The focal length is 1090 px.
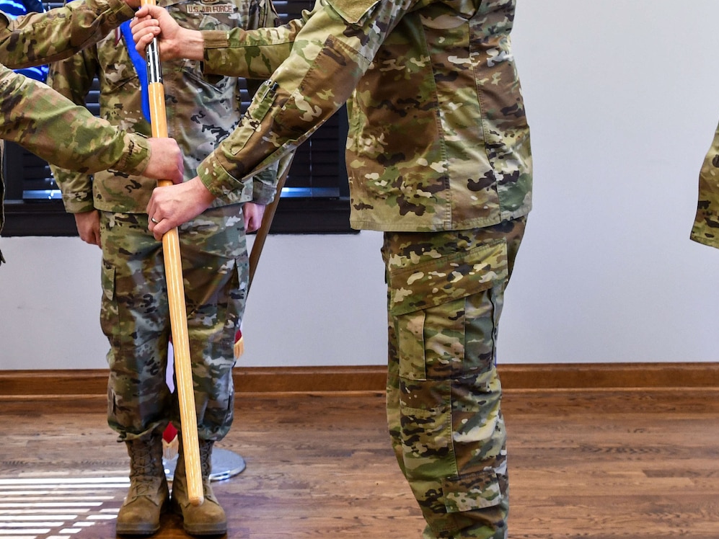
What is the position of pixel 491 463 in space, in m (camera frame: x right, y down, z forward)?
(0.25, 0.36, 2.10)

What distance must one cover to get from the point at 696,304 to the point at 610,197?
1.69 feet

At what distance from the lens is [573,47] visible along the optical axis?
393cm

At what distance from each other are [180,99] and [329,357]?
1423mm

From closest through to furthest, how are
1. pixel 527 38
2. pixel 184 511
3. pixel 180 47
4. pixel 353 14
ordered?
1. pixel 353 14
2. pixel 180 47
3. pixel 184 511
4. pixel 527 38

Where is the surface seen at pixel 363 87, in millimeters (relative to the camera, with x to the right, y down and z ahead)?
(8, -349, 2081)

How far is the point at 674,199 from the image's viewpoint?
13.2 ft

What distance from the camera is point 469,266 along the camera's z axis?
81.0 inches

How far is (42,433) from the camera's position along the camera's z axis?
3632 millimetres

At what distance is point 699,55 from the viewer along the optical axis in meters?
3.97

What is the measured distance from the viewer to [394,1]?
74.2 inches

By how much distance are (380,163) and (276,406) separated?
1982mm

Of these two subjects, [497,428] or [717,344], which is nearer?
[497,428]

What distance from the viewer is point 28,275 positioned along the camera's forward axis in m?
3.90

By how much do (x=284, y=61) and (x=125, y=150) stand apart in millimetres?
343

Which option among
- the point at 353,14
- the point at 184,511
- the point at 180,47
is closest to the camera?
the point at 353,14

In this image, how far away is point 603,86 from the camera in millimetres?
3964

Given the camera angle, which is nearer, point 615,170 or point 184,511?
point 184,511

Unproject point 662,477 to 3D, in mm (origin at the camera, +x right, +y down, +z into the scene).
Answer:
(878, 601, 3273)

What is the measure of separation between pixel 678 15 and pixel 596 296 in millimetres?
1058

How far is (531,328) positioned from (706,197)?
1.79 m

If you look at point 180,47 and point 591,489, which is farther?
point 591,489

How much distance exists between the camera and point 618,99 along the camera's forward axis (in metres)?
3.97
